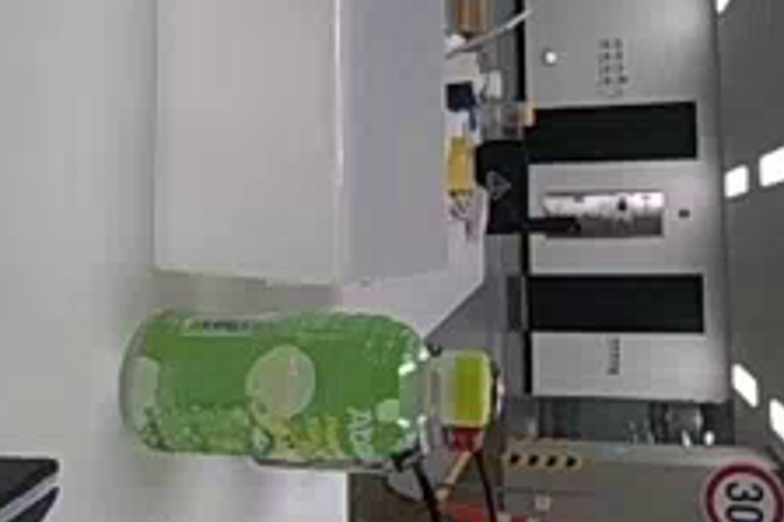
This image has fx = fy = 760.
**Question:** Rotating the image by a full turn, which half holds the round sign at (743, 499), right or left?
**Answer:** Right

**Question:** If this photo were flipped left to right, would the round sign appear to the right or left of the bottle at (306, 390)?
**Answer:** Left

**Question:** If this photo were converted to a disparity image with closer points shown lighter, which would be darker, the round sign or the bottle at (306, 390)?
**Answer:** The round sign

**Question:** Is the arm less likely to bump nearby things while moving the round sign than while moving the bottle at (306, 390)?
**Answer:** No

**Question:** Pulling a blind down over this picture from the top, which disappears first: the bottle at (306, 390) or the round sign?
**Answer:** The bottle

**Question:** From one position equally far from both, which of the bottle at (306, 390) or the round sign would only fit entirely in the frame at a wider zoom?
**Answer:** The round sign

